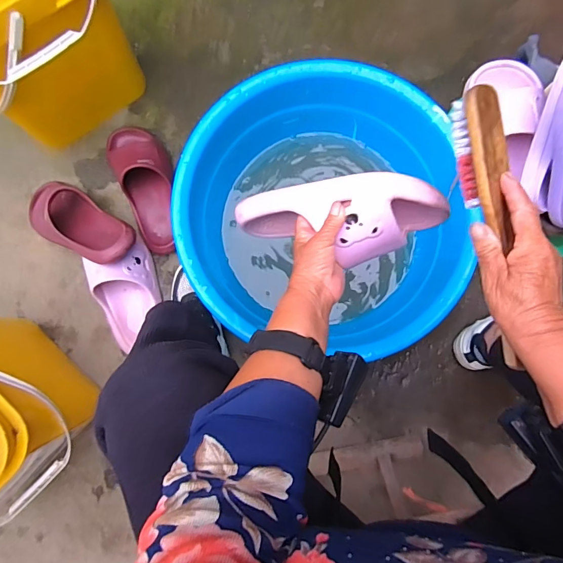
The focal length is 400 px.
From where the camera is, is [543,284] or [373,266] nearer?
[543,284]

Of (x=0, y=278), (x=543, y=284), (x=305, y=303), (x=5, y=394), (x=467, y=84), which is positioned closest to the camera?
(x=543, y=284)

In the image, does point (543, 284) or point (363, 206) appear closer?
point (543, 284)

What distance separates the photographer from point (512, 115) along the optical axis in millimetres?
566

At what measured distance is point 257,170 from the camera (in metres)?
0.722

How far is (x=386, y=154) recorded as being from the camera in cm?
73.1

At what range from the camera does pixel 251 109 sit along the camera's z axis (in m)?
0.628

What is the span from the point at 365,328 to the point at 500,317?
0.325 metres

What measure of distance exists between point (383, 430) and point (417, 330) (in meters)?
0.250

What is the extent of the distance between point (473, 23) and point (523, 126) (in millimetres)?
391

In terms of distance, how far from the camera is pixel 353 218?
0.420 metres

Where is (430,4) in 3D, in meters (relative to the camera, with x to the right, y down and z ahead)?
(0.303, -0.564, 0.806)

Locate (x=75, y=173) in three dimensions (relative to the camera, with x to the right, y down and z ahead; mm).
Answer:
(-398, -208, 762)

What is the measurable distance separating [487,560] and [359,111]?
634 millimetres

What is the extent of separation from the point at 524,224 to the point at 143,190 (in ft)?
2.023

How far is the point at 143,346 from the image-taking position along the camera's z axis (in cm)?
37.1

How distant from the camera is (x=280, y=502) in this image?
0.903ft

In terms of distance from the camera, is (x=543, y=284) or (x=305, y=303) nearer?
(x=543, y=284)

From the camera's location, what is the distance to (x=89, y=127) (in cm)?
74.9

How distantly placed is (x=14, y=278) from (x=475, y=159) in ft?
2.532

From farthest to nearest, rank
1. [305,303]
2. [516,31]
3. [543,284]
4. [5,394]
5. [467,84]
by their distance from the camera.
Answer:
[516,31]
[467,84]
[5,394]
[305,303]
[543,284]

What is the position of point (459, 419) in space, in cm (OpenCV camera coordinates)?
(32.3, 24.9, 71.5)

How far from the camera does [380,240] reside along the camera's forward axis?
1.409 ft
